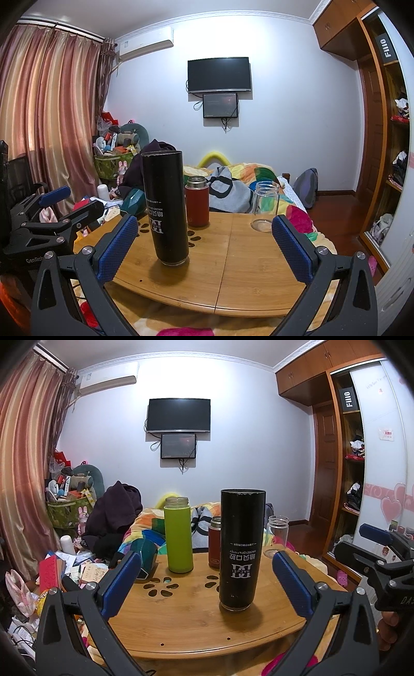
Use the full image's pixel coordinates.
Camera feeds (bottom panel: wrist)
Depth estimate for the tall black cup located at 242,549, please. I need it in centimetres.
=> 19.8 cm
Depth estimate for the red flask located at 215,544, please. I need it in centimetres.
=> 37.1 cm
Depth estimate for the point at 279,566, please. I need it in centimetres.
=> 9.5 cm
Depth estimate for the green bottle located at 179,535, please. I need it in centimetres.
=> 34.5 cm
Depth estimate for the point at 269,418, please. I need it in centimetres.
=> 181.5 cm
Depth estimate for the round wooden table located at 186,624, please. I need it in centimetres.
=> 20.4 cm
